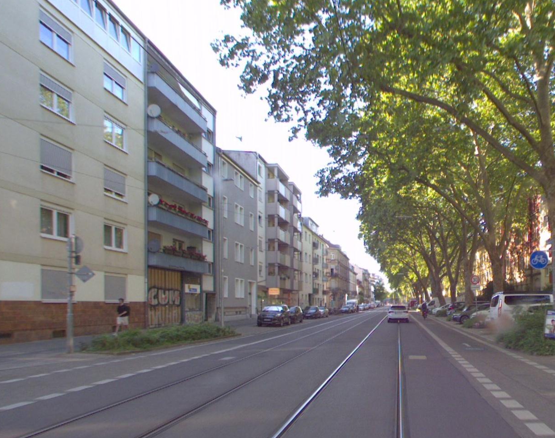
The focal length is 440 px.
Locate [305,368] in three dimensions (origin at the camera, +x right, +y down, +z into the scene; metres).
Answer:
(0.67, 3.43, 10.11)

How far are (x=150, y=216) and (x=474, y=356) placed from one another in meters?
22.7

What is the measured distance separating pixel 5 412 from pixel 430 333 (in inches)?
671

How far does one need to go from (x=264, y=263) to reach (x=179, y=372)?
41.3m

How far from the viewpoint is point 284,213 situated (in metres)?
55.9

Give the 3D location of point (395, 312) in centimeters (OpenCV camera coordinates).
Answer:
(892, 683, 3182)

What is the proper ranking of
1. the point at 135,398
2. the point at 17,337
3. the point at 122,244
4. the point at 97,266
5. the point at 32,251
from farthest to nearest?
1. the point at 122,244
2. the point at 97,266
3. the point at 32,251
4. the point at 17,337
5. the point at 135,398

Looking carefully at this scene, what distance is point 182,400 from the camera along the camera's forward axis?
7.50 meters

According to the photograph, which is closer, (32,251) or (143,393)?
(143,393)

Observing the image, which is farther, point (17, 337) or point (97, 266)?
point (97, 266)

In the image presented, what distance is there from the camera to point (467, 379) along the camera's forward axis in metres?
7.71

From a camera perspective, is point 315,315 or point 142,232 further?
point 315,315

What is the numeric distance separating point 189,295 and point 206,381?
86.7ft

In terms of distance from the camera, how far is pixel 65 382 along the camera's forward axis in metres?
9.99

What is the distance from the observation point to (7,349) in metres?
18.0

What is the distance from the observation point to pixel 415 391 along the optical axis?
6.83 m

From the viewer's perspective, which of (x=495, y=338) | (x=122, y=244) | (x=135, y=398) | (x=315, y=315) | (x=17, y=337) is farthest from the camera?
(x=315, y=315)

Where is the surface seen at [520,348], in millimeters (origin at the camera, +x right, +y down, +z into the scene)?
(7807, 4026, 12484)

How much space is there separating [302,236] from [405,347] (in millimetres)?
51606

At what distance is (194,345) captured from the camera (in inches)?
750

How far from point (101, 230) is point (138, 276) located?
150 inches

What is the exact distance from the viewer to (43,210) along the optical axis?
23.1 metres

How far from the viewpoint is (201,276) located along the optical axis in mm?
36275
